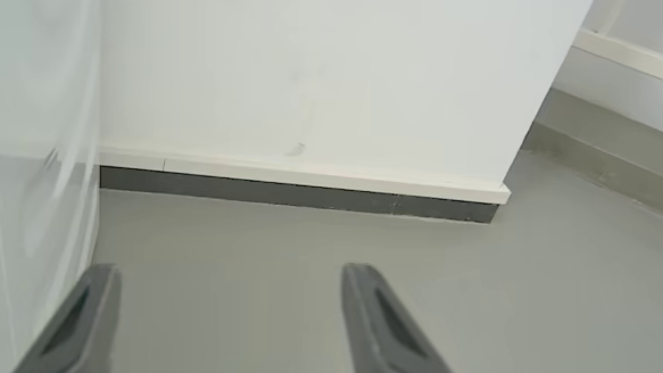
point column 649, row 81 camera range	145 cm.
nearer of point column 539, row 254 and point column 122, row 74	Point column 122, row 74.
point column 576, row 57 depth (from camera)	152 cm.
